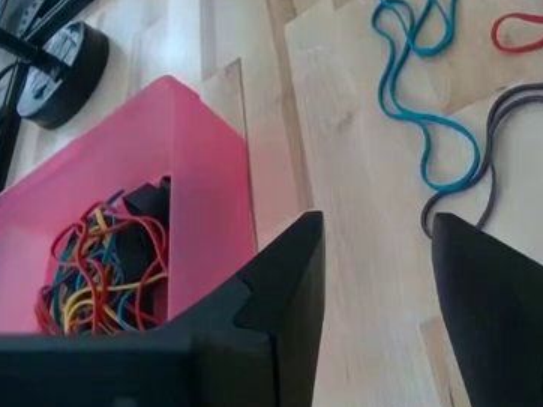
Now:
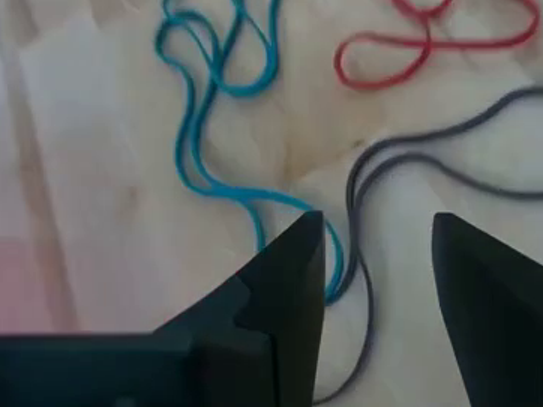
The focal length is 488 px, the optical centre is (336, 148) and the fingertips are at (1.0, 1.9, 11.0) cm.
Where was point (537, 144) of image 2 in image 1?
out of view
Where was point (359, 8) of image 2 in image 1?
out of view
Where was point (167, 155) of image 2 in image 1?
[373, 92]
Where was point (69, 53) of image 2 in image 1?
[315, 27]
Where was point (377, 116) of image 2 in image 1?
[517, 70]
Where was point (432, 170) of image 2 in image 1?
out of view
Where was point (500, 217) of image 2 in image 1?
out of view
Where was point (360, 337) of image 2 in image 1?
[483, 208]
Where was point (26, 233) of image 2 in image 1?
[283, 139]
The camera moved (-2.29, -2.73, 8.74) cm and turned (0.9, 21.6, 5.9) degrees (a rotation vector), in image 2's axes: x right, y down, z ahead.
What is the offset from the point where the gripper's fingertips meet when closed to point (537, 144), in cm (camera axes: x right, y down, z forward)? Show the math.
Match in image 1: out of view, so can't triangulate
Depth ≈ 14.8 cm
Right of the camera = (x - centre x) * depth / focal length = (537 - 336) * 14.8 / 488 = 6.1 cm
Down from the camera = (y - centre y) * depth / focal length = (144 - 148) * 14.8 / 488 = -0.1 cm
Offset = (right, down, depth) - fingertips = (6.1, -0.1, 14.8) - (1.0, 1.9, 11.0) = (5.1, -2.0, 3.8) cm
Would closing now pinch that exact spot? no
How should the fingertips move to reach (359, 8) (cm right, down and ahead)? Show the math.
Match in image 1: out of view, so can't triangulate
Depth ≈ 18.6 cm
Right of the camera = (x - centre x) * depth / focal length = (359 - 336) * 18.6 / 488 = 0.9 cm
Down from the camera = (y - centre y) * depth / focal length = (8 - 148) * 18.6 / 488 = -5.3 cm
Offset = (right, down, depth) - fingertips = (0.9, -5.3, 18.6) - (1.0, 1.9, 11.0) = (-0.1, -7.2, 7.6) cm
Would closing now pinch that exact spot? no
